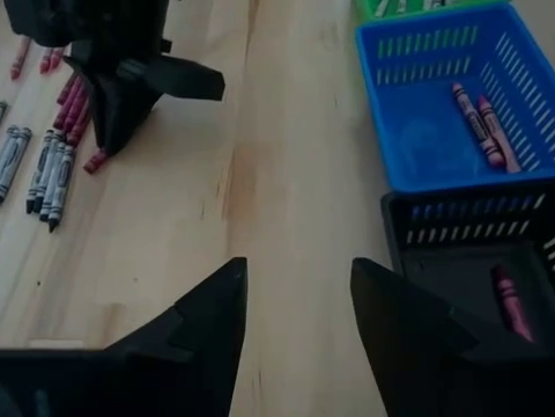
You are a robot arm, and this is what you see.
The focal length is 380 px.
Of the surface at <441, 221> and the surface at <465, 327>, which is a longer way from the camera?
I'd go with the surface at <441, 221>.
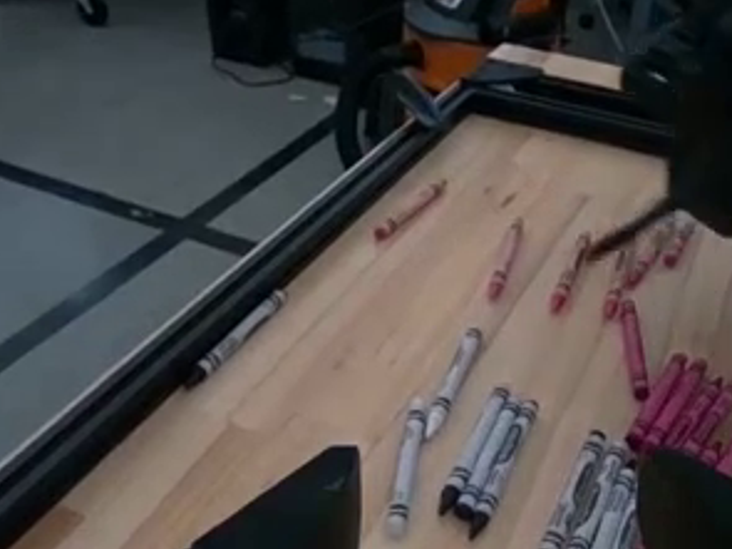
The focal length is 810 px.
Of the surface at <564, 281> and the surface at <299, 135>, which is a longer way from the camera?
I'd go with the surface at <299, 135>.
